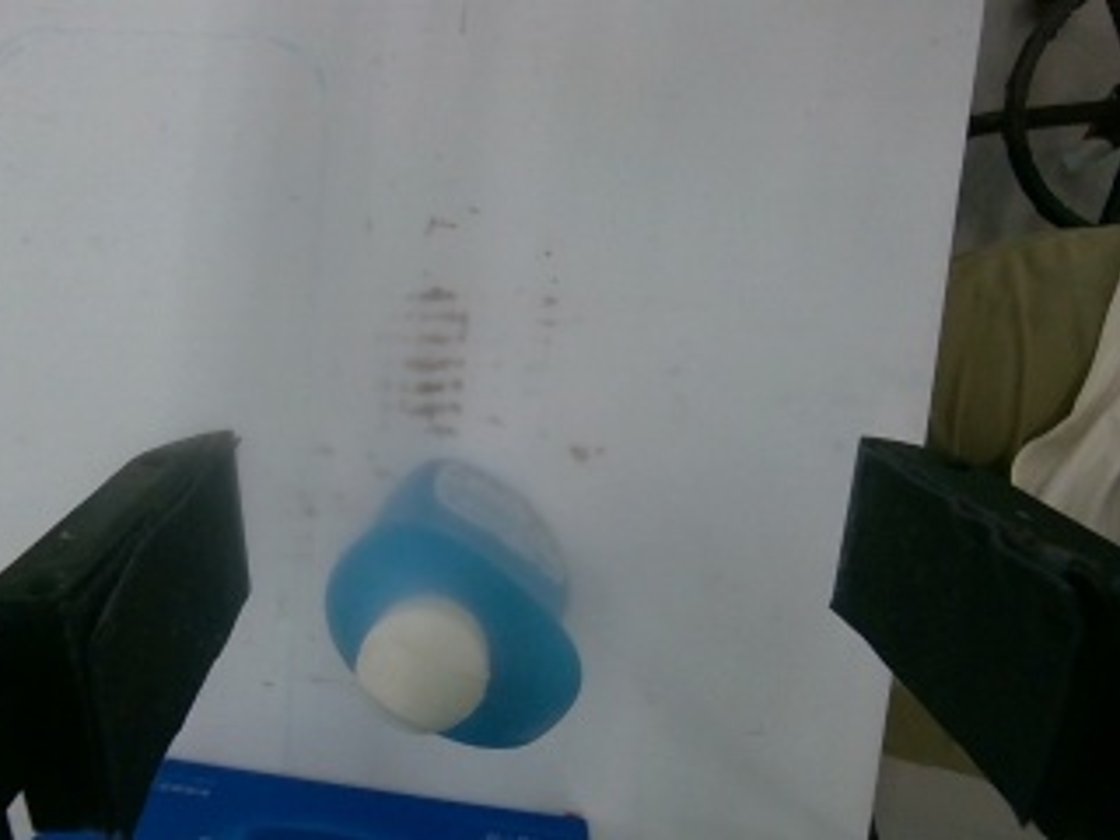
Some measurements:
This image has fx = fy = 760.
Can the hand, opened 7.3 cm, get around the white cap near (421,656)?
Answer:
yes
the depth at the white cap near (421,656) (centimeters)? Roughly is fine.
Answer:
Somewhere near 19 cm.
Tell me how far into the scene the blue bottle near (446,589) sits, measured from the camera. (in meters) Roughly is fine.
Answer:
I'd estimate 0.20 m.
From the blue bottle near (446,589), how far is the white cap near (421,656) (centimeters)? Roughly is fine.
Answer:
2 cm
